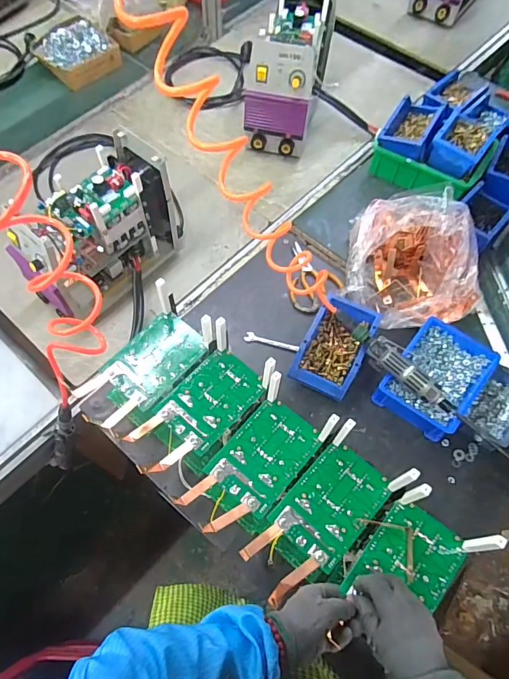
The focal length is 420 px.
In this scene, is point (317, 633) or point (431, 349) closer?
point (317, 633)

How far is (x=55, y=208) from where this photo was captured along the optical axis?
778 mm

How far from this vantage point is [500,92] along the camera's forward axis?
4.102 ft

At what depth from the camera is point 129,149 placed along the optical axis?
872 millimetres

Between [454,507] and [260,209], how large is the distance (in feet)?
2.487

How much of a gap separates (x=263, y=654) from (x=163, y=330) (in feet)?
1.664

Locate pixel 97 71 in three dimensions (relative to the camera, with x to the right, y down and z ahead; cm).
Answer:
(-45.2, -74.5, 128.1)

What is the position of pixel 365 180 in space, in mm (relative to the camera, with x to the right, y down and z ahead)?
(258, -366, 1095)

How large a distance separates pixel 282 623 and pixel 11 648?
1.280 m

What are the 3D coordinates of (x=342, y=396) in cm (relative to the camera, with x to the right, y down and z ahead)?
(16.0, 11.1, 78.0)

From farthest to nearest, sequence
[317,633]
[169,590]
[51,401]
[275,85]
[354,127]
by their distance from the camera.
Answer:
[354,127] → [275,85] → [51,401] → [169,590] → [317,633]

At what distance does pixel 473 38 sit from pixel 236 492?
1620 mm

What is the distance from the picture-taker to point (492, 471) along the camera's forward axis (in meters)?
0.747

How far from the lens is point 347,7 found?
5.170 ft

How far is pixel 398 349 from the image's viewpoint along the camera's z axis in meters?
0.785

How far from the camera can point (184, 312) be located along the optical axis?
3.013 feet

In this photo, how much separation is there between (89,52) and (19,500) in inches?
54.00

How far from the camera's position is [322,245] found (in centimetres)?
99.2

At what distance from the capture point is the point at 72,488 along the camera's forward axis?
1410 mm

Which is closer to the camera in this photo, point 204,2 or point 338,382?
point 338,382

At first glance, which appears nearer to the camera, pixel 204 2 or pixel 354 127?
pixel 354 127

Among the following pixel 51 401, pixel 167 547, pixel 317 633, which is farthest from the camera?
pixel 167 547

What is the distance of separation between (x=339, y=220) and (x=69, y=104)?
93.9 cm
